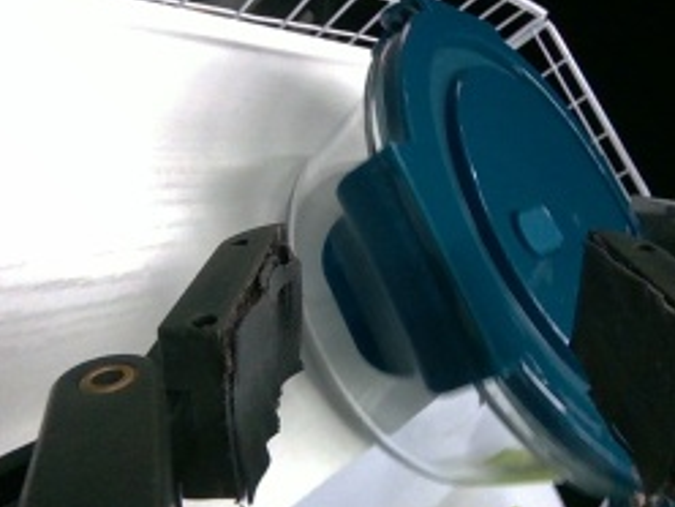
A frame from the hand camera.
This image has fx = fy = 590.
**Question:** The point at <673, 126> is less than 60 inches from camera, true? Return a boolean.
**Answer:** True

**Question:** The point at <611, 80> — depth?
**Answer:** Its depth is about 1111 millimeters.

